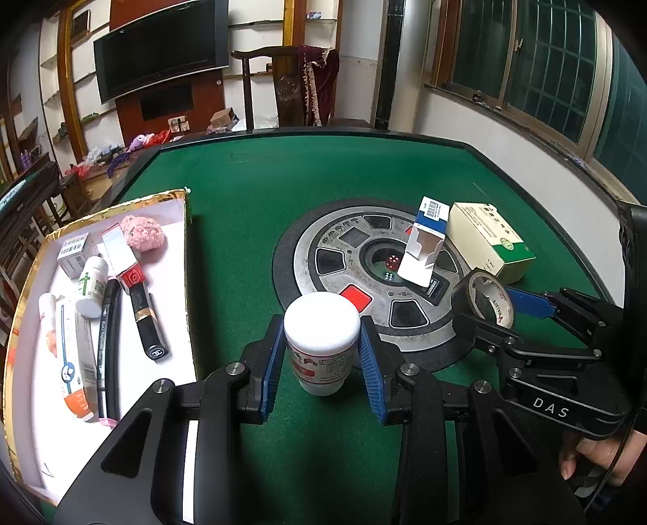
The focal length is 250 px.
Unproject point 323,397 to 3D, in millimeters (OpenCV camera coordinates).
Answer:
(2, 92, 155)

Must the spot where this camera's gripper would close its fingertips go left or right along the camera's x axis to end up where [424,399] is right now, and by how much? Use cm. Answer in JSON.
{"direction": "right", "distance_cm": 3.1}

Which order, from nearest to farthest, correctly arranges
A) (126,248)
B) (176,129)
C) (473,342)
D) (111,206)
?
(473,342) < (126,248) < (111,206) < (176,129)

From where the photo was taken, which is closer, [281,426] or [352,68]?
[281,426]

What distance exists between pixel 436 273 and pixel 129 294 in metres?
0.31

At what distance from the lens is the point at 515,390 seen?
79mm

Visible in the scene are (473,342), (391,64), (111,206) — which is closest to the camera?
(473,342)

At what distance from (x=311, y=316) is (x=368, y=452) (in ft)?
0.35

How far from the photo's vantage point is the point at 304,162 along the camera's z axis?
0.40 meters

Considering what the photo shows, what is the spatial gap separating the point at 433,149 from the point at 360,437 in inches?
24.06

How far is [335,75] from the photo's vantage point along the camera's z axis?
929 mm

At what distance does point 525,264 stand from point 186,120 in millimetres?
2411

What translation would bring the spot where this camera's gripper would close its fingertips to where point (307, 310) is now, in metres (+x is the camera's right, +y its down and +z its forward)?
(-0.006, -0.014, -0.020)

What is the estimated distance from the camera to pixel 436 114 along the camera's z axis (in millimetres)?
1532

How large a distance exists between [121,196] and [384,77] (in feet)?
6.02

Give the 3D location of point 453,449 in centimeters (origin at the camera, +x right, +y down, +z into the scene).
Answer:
(9.6, 13.2, 12.2)

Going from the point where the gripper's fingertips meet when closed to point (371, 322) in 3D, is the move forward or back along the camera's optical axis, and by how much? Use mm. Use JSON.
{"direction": "back", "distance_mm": 20}

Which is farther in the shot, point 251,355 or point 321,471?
point 321,471

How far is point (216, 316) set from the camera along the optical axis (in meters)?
0.19

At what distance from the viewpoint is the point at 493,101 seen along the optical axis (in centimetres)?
101.9

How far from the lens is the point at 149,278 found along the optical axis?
8.22 inches

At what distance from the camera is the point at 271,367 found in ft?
0.26

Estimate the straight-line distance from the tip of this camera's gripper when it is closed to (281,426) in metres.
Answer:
0.08

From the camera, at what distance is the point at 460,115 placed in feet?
4.25

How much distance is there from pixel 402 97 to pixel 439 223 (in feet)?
6.04

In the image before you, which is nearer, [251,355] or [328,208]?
[251,355]

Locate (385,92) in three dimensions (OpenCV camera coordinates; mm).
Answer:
(487, -1272, 1477)
